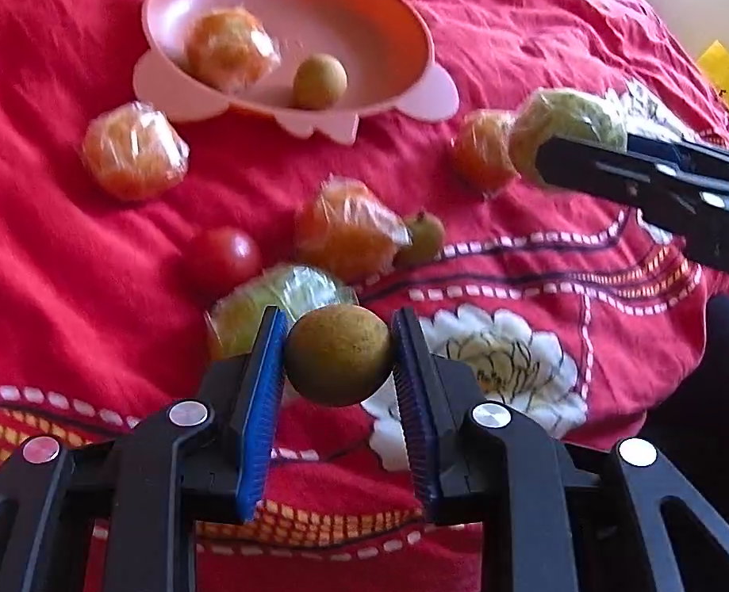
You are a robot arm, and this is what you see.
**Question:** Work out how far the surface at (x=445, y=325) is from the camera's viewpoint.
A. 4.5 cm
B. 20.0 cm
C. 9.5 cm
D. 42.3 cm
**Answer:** B

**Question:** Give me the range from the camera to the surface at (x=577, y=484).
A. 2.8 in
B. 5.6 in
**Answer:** A

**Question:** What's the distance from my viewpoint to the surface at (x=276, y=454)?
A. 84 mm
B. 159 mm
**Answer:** B

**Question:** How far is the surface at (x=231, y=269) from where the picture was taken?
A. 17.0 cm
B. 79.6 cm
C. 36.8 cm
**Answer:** A

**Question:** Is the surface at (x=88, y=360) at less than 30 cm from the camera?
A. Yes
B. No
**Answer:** A

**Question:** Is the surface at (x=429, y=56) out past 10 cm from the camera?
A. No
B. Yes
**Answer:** B

